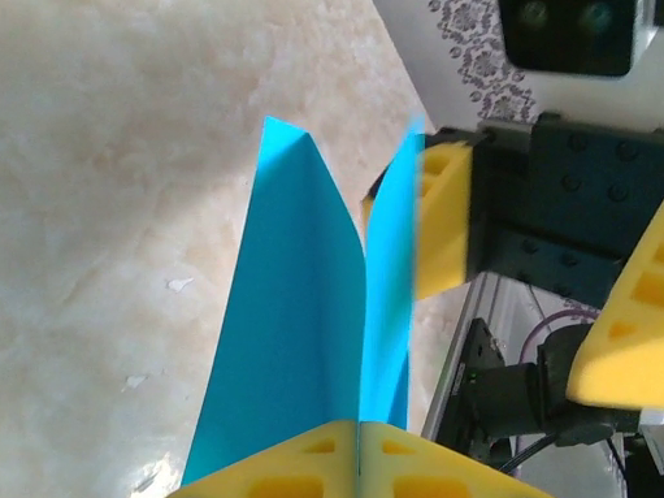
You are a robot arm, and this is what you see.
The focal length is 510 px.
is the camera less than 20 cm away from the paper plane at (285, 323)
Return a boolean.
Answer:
true
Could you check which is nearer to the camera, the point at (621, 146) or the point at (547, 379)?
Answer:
point at (621, 146)
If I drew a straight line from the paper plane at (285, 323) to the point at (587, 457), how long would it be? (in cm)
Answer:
61.4
